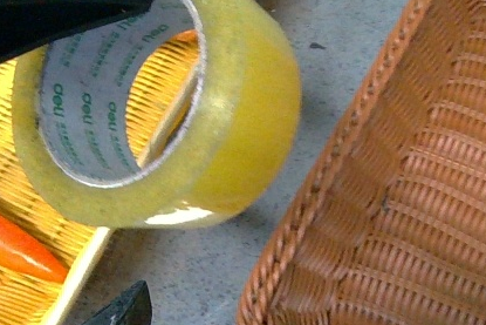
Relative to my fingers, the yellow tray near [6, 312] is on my left.
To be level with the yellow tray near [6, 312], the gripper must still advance 13.0 cm.
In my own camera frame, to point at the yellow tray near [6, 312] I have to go down.
